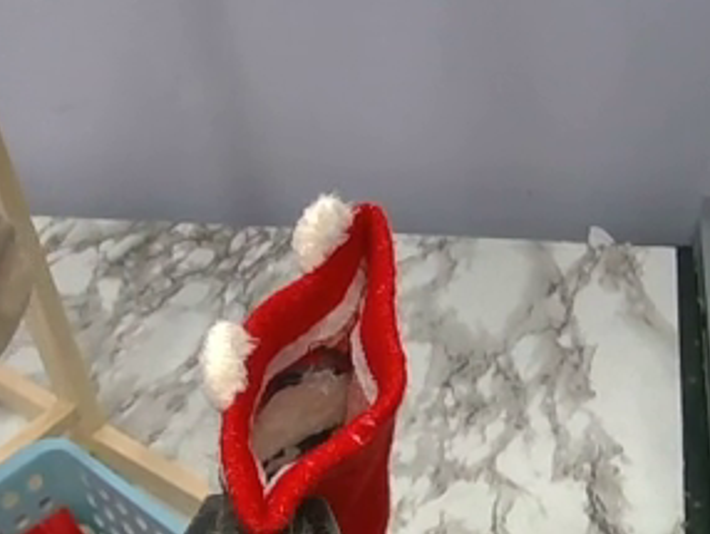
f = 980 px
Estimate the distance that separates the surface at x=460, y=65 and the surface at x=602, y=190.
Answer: about 0.142 metres
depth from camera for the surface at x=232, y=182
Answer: about 0.796 metres
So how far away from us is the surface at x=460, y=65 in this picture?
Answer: about 0.703 metres
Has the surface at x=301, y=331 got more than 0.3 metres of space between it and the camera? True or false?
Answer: false
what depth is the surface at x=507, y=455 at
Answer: about 0.552 metres
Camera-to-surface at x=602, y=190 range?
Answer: about 0.740 metres
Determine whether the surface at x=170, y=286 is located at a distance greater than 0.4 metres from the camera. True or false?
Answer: true
